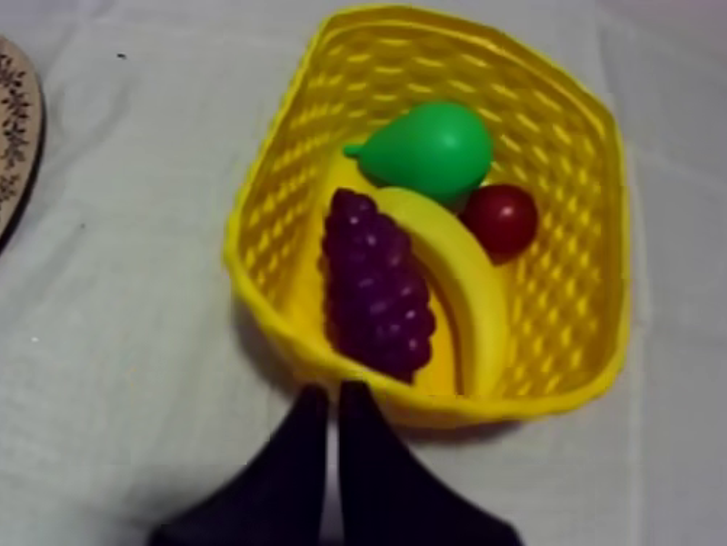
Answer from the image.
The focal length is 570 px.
The z-distance from the camera to the spot at x=688, y=392 is 13 inches.
The camera sees the yellow basket at x=274, y=276 at a depth of 11 inches.
The distance between the lens and the pear at x=430, y=147 is 12 inches.
